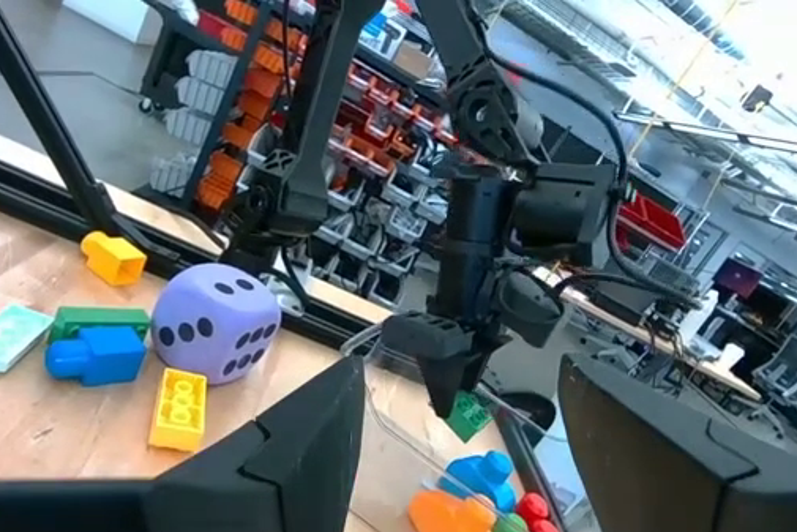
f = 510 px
**Question:** When shrinking the frame from the left edge only, which survives the crop longest, the purple die near x=217, y=314 or the green brick near x=73, y=318? Answer in JSON.
**Answer:** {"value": "the purple die"}

**Question:** Which side of the purple die near x=217, y=314, right or left in the camera view, faces away from the green brick near x=73, y=318? Answer in JSON.
**Answer:** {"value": "right"}

